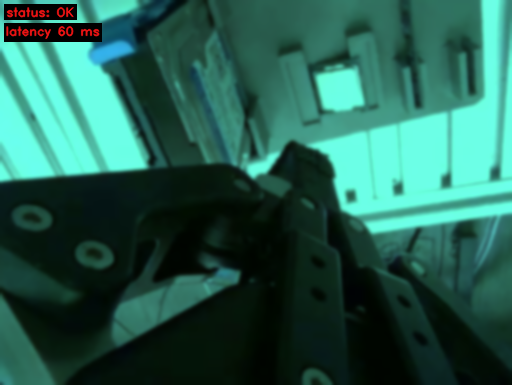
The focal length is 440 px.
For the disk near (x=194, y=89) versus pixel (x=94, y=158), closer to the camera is the disk near (x=194, y=89).
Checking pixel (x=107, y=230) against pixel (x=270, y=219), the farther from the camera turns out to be pixel (x=270, y=219).
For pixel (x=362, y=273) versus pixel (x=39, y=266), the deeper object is pixel (x=362, y=273).
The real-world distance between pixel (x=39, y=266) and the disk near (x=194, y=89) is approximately 14.3 cm.
